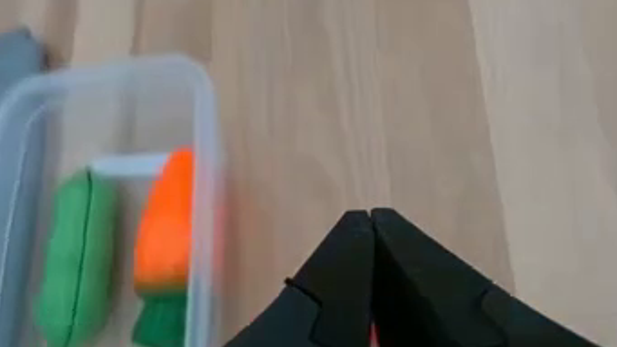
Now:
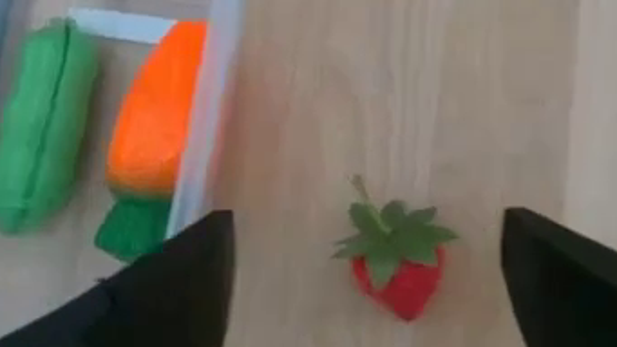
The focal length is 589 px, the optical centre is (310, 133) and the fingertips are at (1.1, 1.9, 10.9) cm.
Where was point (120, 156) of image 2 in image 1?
[143, 265]
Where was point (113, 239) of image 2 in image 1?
[147, 333]
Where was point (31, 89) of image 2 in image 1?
[66, 227]
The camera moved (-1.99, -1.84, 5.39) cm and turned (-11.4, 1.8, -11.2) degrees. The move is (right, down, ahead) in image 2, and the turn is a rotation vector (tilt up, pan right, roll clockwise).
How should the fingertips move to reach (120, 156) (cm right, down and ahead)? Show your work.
Match in image 1: (143, 265)
Lens distortion: small
With the camera's turn undone = (143, 265) rotated by (11.4, -1.8, 11.2) degrees = (115, 111)
Shift in y = 111 - 156 = -45 px
Pixels from centre = 111 - 133 = -22 px
Depth = (focal length * move down - pixels from centre * move ahead) / shift = (589 * (-1.84) - (-22) * 5.39) / (-45) = (-1083.76 - (-118.58)) / (-45) = -965.18 / (-45) = 21.4 cm
Right of the camera = (x - centre x) * depth / focal length = (120 - 310) * 21.4 / 589 = -6.9 cm
Down from the camera = (y - centre y) * depth / focal length = (156 - 133) * 21.4 / 589 = 0.8 cm
From the fingertips = (right, down, depth) - fingertips = (-6.9, 0.8, 21.4) - (1.1, 1.9, 10.9) = (-8.0, -1.1, 10.5) cm
Between the fingers? no
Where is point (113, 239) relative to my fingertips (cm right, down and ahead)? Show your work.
Match in image 1: (147, 333)
Lens distortion: small
With the camera's turn undone = (147, 333) rotated by (11.4, -1.8, 11.2) degrees = (110, 176)
Shift in y = 176 - 239 = -63 px
Pixels from centre = 176 - 133 = 43 px
Depth = (focal length * move down - pixels from centre * move ahead) / shift = (589 * (-1.84) - 43 * 5.39) / (-63) = (-1083.76 - 231.77) / (-63) = -1315.53 / (-63) = 20.9 cm
Right of the camera = (x - centre x) * depth / focal length = (113 - 310) * 20.9 / 589 = -7.0 cm
Down from the camera = (y - centre y) * depth / focal length = (239 - 133) * 20.9 / 589 = 3.8 cm
From the fingertips = (right, down, depth) - fingertips = (-7.0, 3.8, 20.9) - (1.1, 1.9, 10.9) = (-8.1, 1.9, 10.0) cm
Between the fingers? no
